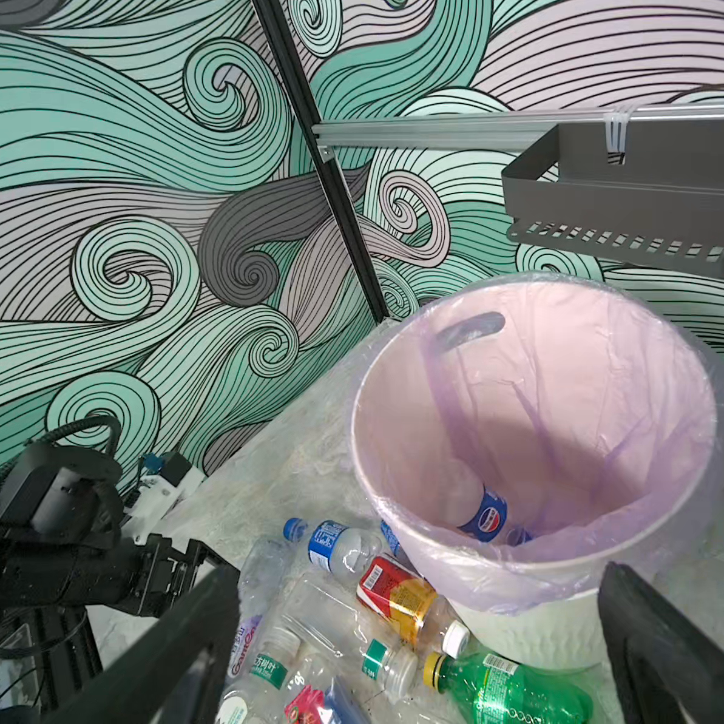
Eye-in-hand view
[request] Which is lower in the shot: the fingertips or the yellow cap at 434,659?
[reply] In the shot, the yellow cap at 434,659 appears lower than the fingertips.
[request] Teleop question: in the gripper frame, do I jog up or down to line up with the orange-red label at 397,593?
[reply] Go down.
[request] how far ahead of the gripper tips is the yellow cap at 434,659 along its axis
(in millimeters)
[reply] Still 190 mm.
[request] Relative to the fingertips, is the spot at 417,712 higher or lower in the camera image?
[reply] The spot at 417,712 is lower in the camera image.
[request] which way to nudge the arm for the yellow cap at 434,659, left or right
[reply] Looks like right.
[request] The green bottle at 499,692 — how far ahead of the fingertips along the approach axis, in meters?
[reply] 0.15 m or so.
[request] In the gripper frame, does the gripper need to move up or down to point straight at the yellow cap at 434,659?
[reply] Move down.
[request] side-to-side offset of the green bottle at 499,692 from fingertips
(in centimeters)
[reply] That's 8 cm to the right.
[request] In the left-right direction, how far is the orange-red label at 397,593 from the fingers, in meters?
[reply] From here, 0.02 m to the left.
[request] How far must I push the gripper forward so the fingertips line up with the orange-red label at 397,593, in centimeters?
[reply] The orange-red label at 397,593: 24 cm.
